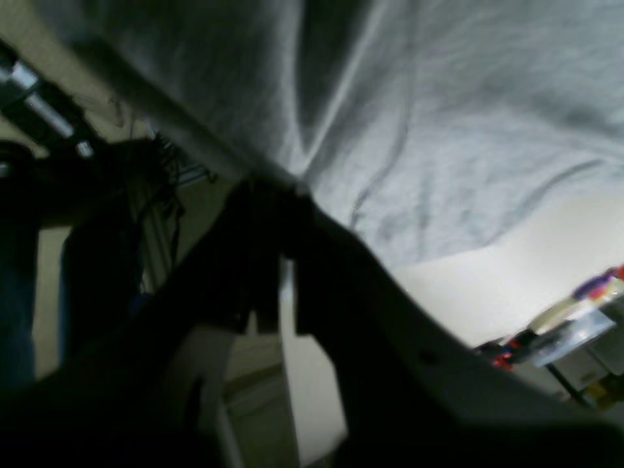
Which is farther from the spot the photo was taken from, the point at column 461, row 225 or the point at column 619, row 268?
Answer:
The point at column 619, row 268.
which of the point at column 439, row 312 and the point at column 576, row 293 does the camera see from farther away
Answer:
The point at column 576, row 293.
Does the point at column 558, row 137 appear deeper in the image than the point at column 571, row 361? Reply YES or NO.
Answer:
NO.
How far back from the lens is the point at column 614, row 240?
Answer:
55.0 cm.
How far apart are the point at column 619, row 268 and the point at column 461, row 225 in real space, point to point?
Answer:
66.8 cm.
